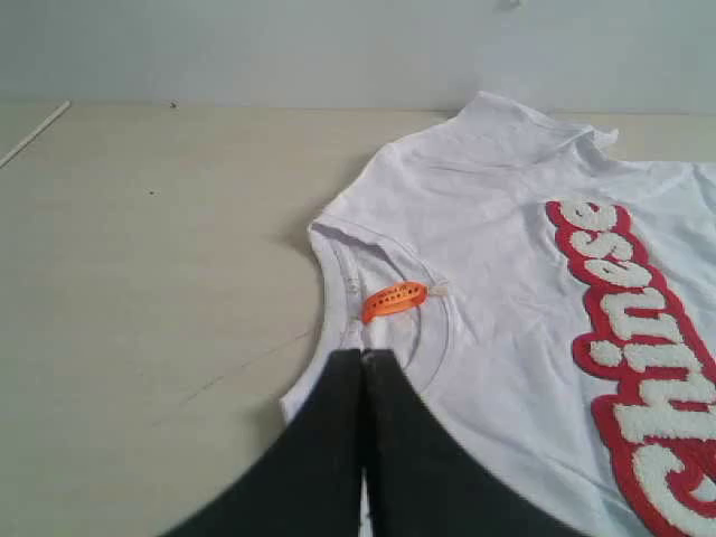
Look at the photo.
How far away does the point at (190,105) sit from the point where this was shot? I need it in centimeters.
66.0 cm
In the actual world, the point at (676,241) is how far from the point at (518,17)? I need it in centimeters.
28.6 cm
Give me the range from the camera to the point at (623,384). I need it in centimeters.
32.9 cm
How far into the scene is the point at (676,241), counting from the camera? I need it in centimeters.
44.1 cm
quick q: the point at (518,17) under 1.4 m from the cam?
Yes
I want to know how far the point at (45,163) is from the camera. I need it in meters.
0.541 m
